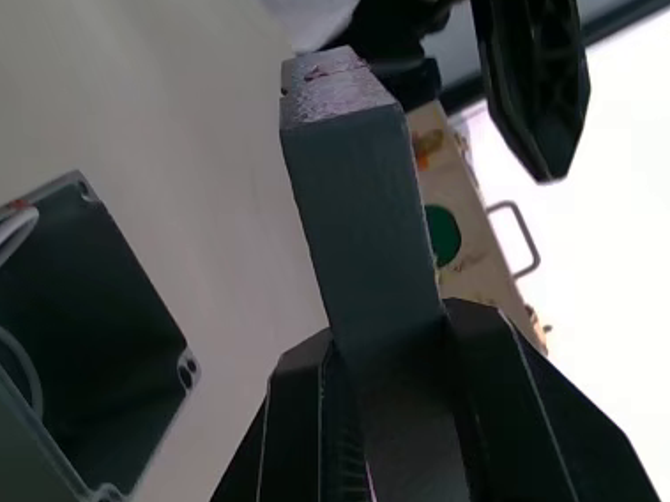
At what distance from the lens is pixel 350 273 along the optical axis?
0.296ft

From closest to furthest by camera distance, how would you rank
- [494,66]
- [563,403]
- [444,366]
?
1. [563,403]
2. [444,366]
3. [494,66]

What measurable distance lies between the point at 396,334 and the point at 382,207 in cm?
1.7

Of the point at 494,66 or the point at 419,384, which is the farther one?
the point at 494,66

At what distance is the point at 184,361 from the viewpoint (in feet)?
0.634

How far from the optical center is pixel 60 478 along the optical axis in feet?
0.438

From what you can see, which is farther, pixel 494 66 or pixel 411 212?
pixel 494 66

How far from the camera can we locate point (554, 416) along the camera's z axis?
0.068 metres

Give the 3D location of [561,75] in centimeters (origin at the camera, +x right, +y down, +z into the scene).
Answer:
(6.7, -5.2, 21.4)

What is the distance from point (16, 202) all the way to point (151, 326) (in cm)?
5.5

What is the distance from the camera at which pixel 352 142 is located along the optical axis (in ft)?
0.280

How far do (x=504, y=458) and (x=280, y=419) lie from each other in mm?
25

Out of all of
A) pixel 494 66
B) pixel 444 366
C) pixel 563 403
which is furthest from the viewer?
pixel 494 66

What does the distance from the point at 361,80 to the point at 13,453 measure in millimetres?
97

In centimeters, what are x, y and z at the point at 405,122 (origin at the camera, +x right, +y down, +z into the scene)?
(0.9, -1.5, 8.6)

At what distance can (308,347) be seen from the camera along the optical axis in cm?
9.7

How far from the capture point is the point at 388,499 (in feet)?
0.333

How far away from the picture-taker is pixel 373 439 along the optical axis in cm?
9.8

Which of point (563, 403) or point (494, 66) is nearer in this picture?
point (563, 403)

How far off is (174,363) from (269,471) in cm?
12.7

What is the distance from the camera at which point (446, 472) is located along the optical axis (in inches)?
3.94

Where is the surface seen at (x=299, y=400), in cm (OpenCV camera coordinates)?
(-0.4, 1.7, 8.1)
